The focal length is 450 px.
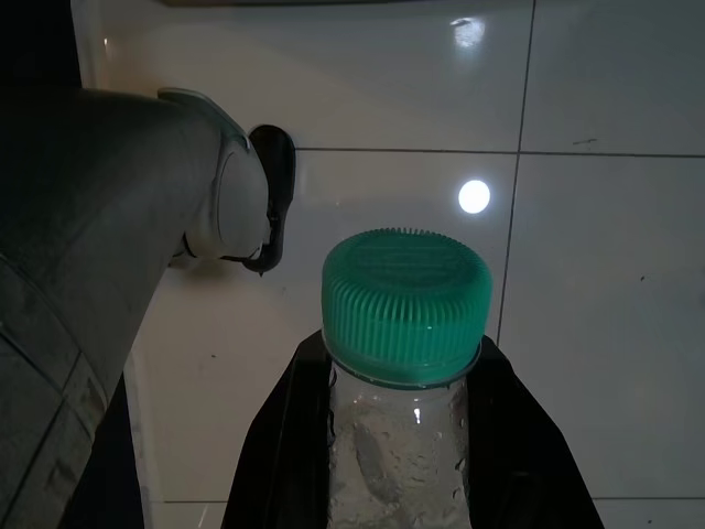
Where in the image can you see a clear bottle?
(401,363)

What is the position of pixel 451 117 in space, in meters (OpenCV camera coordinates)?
(0.129, -0.184, 0.584)

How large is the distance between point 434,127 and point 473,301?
55.5 centimetres

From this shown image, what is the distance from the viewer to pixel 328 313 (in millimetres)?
73

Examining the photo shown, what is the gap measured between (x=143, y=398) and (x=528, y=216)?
2.061ft

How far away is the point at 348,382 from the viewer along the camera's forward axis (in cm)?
7.3

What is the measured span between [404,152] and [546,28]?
0.790 feet

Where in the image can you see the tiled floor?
(595, 276)

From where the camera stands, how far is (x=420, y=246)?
7.8 cm

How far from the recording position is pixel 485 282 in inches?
2.87

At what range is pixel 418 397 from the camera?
7.3cm

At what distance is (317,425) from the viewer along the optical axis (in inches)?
2.95

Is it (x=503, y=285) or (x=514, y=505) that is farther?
(x=503, y=285)

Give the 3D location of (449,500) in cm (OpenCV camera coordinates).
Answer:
(1.8, 4.5, 8.2)

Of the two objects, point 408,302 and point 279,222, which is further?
point 279,222

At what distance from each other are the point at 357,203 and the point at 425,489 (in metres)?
0.542

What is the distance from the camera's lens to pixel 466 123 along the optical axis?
58.4cm

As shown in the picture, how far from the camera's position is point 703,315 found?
2.075ft
